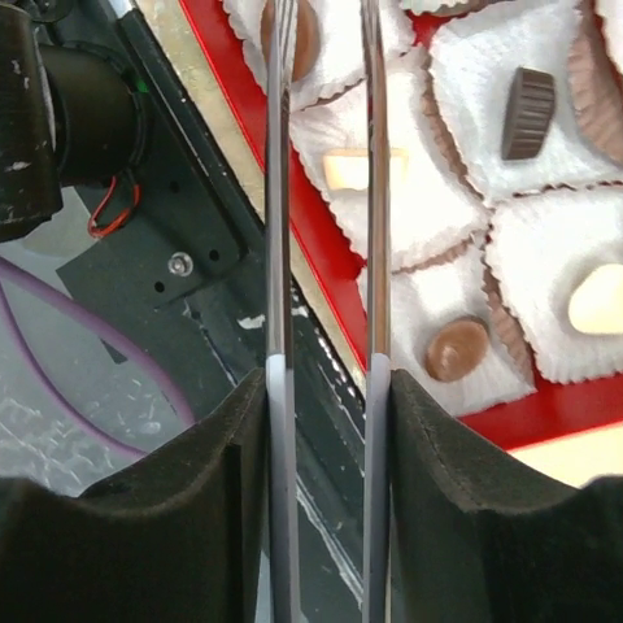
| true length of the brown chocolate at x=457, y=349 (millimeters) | 36 |
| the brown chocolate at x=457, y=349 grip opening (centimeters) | 2.4 |
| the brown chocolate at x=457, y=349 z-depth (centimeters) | 26.6 |
